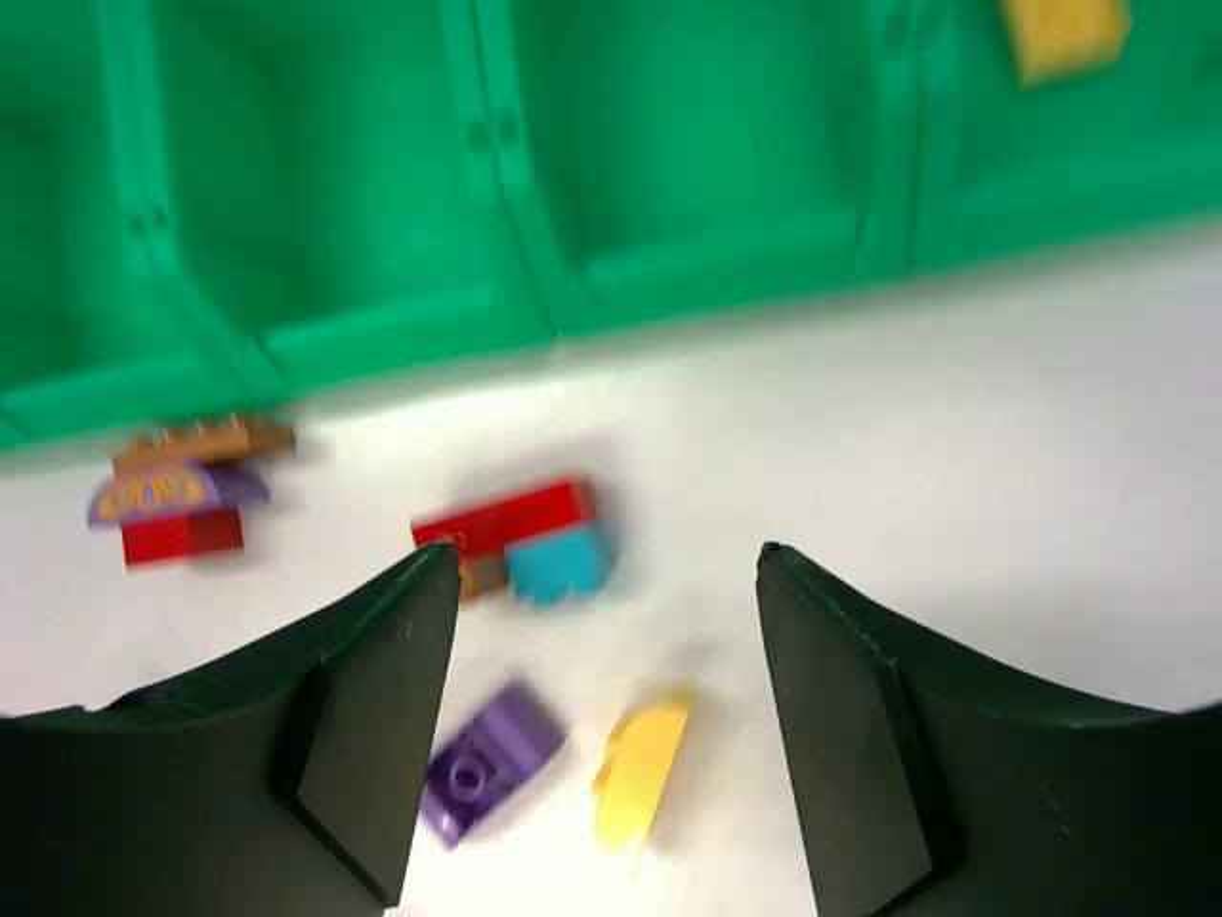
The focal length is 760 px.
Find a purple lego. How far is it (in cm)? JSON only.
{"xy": [506, 744], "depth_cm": 27.6}
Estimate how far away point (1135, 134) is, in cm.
25.9
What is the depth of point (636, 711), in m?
0.288
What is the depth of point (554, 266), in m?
0.243
